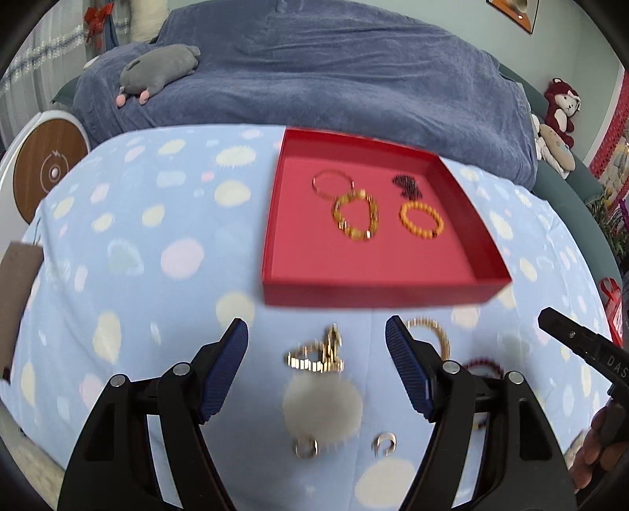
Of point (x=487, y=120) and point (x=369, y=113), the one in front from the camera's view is point (x=369, y=113).
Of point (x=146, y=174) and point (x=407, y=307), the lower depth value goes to point (x=407, y=307).
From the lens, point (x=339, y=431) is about 142 mm away.
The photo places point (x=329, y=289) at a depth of 169 mm.
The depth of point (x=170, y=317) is 176 mm.
